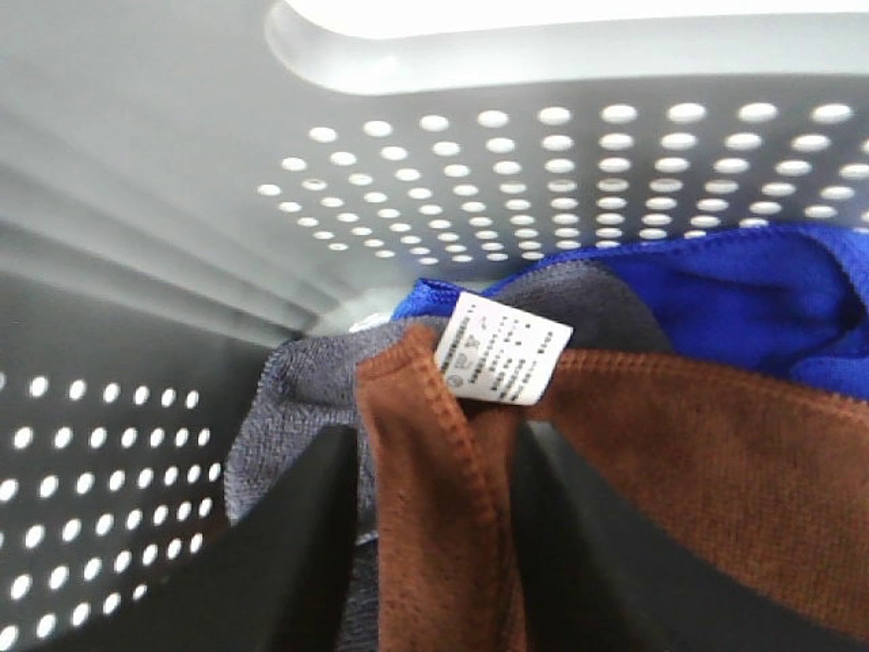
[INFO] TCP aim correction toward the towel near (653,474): Right by 4.5 cm, then down by 1.0 cm
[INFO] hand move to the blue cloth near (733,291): Right by 7.7 cm, then up by 1.3 cm, then forward by 5.6 cm
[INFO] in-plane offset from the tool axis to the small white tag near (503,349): Right by 1.6 cm, then up by 0.9 cm
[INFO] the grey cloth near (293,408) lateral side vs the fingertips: Left
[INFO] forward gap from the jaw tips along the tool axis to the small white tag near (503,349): 3.3 cm
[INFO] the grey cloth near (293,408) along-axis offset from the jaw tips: 5.7 cm
